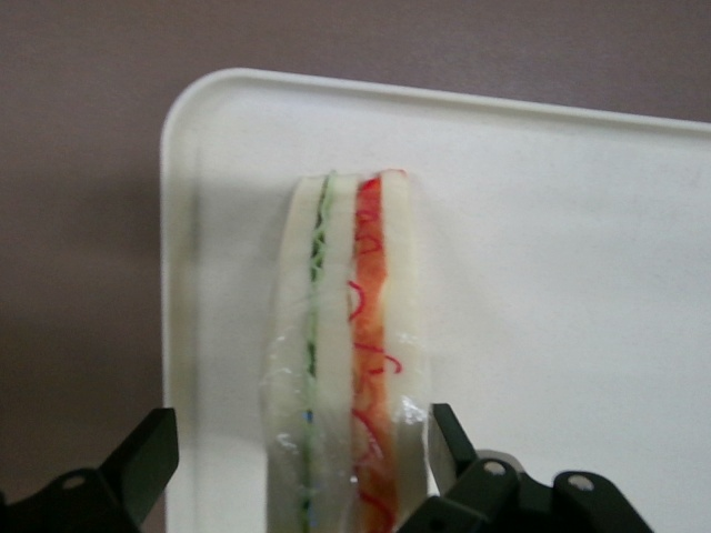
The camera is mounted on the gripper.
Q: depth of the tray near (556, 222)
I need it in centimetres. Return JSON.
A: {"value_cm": 20.0}
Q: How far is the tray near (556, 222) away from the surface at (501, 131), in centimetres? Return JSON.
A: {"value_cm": 4.9}
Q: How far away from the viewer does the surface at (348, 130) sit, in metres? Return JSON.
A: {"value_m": 0.189}
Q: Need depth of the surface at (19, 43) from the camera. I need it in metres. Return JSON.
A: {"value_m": 0.182}
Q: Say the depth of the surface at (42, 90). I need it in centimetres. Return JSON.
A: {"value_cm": 18.6}
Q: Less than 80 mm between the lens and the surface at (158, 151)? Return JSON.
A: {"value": false}
